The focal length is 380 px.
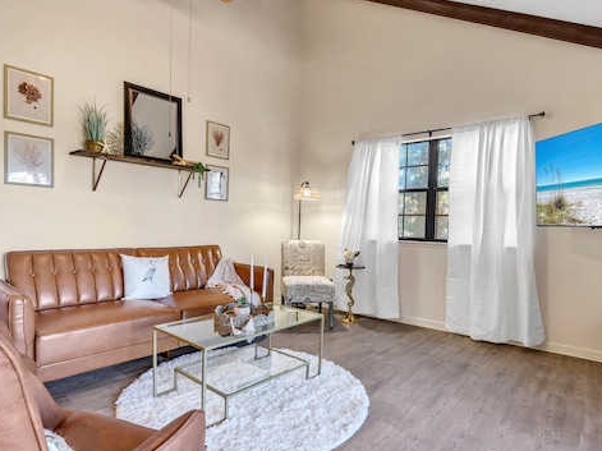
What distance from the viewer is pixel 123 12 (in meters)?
3.48

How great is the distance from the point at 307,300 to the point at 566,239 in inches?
97.4

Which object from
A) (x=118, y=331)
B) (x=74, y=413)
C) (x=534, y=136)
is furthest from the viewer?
(x=534, y=136)

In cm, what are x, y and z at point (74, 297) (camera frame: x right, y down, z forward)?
(-177, 56, 301)

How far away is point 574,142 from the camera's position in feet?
9.61

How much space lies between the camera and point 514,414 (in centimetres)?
228

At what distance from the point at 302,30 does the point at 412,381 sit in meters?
4.68

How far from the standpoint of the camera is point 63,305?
2.94 meters

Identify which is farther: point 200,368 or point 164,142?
point 164,142

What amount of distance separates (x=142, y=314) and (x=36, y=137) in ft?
5.27

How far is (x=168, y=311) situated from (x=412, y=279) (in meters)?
2.65

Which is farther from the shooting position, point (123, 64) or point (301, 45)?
point (301, 45)

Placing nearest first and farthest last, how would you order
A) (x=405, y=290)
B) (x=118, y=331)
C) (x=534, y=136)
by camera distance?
(x=118, y=331) → (x=534, y=136) → (x=405, y=290)

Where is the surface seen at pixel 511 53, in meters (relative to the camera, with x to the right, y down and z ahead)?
(2.01, -1.64, 3.60)

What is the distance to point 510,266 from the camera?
138 inches

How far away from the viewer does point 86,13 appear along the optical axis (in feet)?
10.7

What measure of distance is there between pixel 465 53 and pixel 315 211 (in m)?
2.50

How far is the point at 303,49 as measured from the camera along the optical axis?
5.31 meters

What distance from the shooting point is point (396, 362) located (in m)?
3.12

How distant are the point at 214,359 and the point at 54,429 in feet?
5.49

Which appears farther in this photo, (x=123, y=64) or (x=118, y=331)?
(x=123, y=64)

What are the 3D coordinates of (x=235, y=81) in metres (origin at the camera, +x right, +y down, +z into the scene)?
(-0.75, -1.67, 4.46)

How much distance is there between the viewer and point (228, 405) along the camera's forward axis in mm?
2181
